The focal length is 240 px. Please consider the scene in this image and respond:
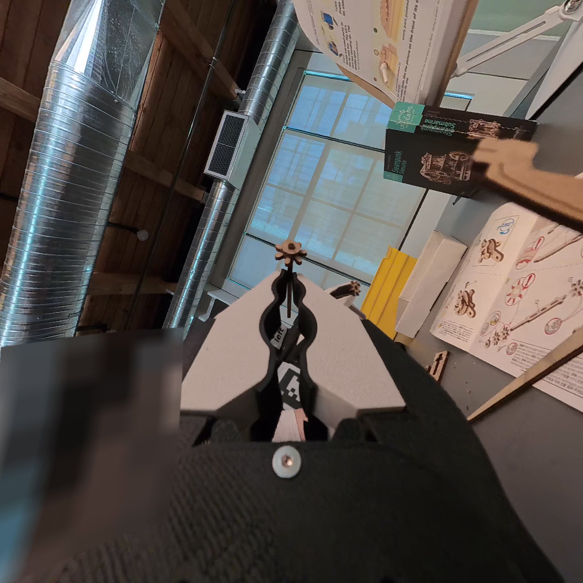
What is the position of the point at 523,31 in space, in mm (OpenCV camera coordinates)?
(299, -336, 316)

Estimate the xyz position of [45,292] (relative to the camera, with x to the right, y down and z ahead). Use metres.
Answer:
(-1.678, 0.007, 1.670)

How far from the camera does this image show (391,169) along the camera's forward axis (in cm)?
47.1

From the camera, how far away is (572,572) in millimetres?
81

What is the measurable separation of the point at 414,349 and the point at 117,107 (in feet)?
7.17

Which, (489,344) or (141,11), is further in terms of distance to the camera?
(141,11)

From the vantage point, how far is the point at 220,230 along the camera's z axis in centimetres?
293.6

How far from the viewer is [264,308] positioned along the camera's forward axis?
100mm

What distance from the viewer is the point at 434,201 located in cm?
273.7

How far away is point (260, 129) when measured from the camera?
2777mm

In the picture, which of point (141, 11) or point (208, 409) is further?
point (141, 11)

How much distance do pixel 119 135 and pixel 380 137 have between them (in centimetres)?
275.0

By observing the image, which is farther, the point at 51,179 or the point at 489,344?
the point at 51,179

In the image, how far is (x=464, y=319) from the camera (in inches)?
8.83

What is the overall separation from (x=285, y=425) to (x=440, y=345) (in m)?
0.22

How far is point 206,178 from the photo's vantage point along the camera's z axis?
3.29m

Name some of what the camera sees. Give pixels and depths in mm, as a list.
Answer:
- thin gear-topped strip (288,257): 130 mm

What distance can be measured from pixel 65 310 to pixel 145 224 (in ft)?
4.67
